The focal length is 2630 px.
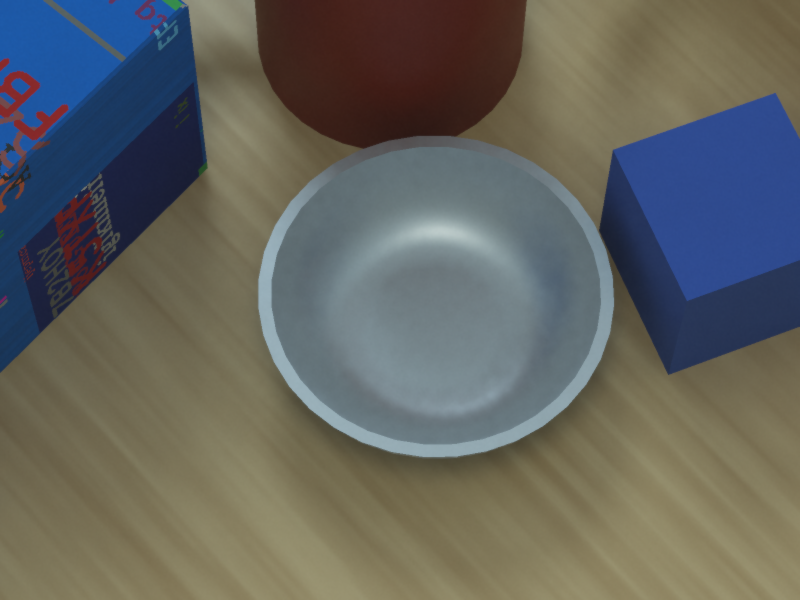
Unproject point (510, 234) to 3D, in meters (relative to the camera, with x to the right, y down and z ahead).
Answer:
(0.026, -0.016, 0.627)

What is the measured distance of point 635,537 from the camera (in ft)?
1.978

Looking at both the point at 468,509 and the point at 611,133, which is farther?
the point at 611,133

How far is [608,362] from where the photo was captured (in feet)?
2.039

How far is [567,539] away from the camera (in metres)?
0.602

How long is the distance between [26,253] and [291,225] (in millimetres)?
63

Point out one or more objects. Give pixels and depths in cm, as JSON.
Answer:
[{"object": "cube", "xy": [709, 231], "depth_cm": 59.1}]

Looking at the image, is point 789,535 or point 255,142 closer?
point 789,535

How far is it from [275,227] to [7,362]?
0.233 feet

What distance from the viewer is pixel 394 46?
0.600 m

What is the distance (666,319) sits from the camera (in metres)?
0.605

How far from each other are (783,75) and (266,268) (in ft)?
0.473

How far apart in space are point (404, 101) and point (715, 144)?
7.5 centimetres

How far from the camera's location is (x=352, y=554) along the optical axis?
0.600 m

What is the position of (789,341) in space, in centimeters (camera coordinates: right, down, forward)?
(9.2, 1.0, 62.4)

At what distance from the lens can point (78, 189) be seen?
1.930 feet

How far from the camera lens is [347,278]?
625mm

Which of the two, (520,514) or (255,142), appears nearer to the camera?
(520,514)
